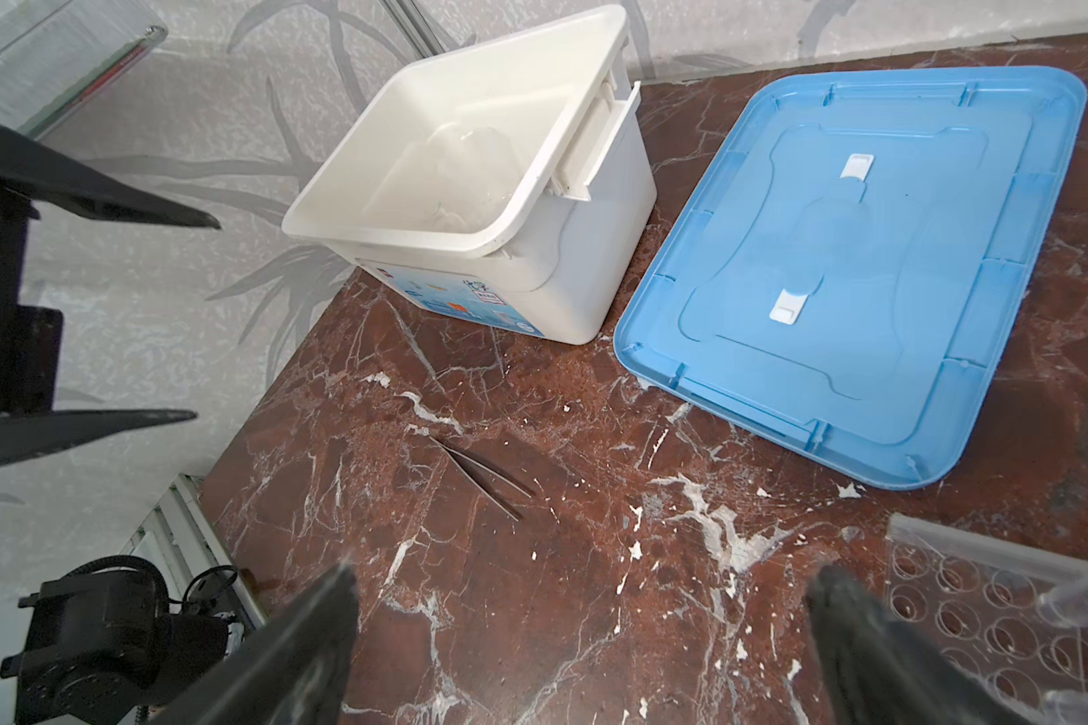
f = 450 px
The blue rectangular lid near (x=823, y=309) measures 26.1 centimetres across.
Of the white bin near (x=484, y=192) and the blue rectangular lid near (x=823, y=309), nearest the camera position is the blue rectangular lid.
The 3D distance between the white bin near (x=484, y=192) and the blue rectangular lid near (x=823, y=309) comes to 43.1 centimetres.
